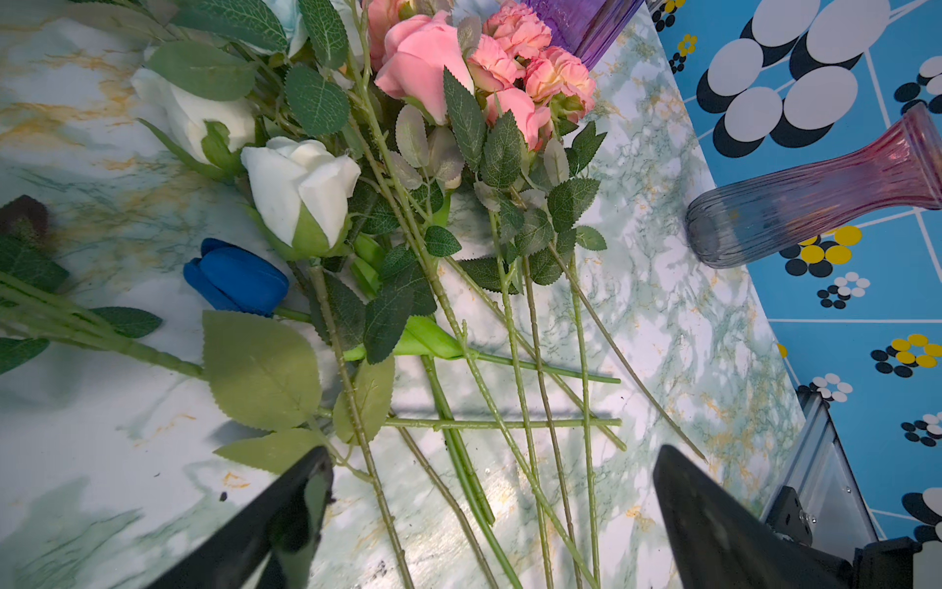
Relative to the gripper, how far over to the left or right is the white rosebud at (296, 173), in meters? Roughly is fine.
Best guess: 0.10 m left.
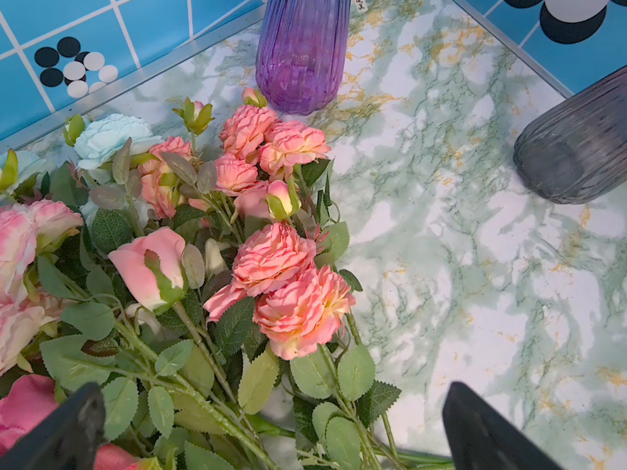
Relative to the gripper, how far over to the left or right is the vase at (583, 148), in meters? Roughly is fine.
Best guess: 0.32 m right.
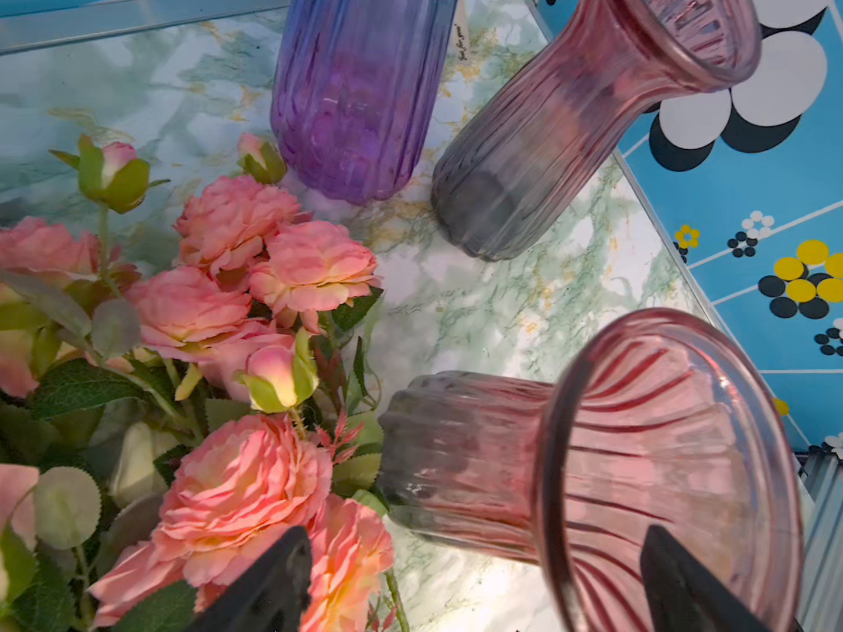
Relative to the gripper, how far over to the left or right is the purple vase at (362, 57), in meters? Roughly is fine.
Best guess: 0.06 m left.
